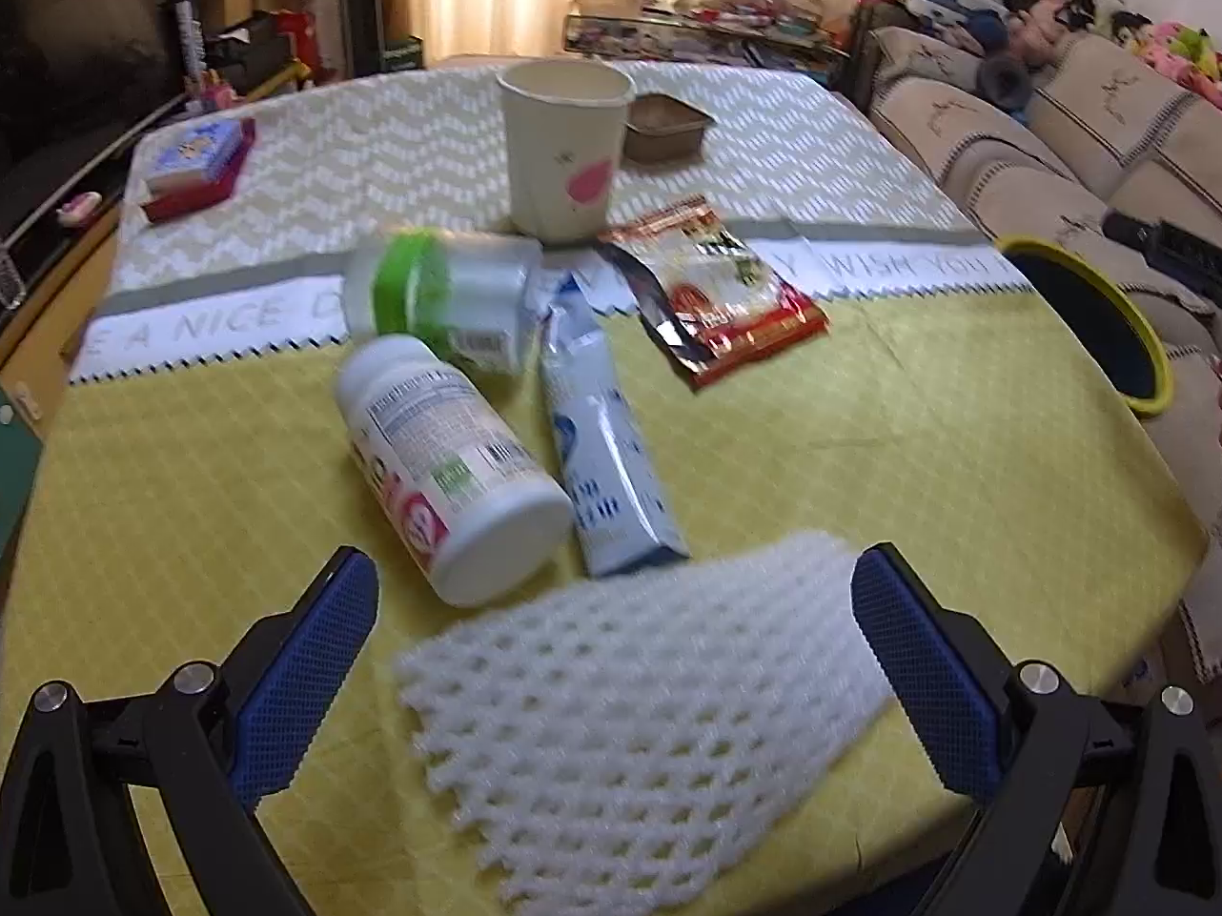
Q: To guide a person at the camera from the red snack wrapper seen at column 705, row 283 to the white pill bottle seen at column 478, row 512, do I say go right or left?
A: Left
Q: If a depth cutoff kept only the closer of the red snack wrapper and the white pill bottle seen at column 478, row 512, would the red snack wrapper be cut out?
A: Yes
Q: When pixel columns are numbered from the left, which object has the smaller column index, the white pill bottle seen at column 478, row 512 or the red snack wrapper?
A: The white pill bottle
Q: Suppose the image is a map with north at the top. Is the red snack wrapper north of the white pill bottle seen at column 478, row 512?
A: Yes
